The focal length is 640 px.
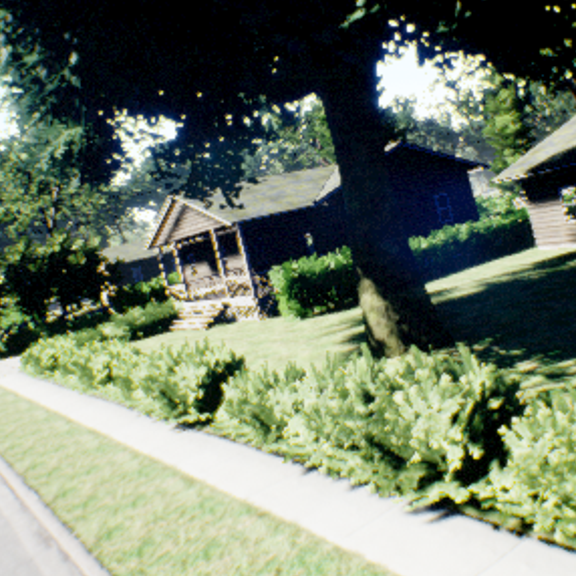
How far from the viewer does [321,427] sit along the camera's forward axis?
9981 millimetres

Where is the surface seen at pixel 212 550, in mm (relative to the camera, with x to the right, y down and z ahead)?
(-864, 3035, 8217)

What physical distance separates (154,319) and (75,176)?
1748cm

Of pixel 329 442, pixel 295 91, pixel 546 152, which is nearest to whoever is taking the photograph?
pixel 329 442

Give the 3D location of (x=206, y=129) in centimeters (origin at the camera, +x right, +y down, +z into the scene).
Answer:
(-179, -359, 1412)

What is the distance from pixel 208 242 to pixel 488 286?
79.4 feet

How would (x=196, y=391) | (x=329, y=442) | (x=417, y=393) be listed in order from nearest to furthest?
(x=417, y=393) → (x=329, y=442) → (x=196, y=391)

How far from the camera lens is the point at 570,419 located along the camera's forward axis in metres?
6.93

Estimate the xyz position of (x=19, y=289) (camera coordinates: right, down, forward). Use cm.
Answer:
(-1742, -29, 4347)

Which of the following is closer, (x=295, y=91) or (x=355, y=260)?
(x=355, y=260)

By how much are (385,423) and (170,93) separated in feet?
31.4

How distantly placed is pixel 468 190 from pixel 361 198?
22.3 metres

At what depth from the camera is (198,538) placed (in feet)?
28.4

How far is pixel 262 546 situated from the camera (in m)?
7.96

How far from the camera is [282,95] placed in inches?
723

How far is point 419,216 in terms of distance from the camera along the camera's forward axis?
34.0m

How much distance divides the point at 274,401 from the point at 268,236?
2547 cm

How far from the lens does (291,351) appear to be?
2008 centimetres

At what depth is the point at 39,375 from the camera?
90.2 feet

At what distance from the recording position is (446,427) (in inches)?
308

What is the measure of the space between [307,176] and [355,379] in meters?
26.8

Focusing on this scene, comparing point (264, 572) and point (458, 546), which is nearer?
point (458, 546)

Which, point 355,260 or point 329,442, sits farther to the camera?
point 355,260
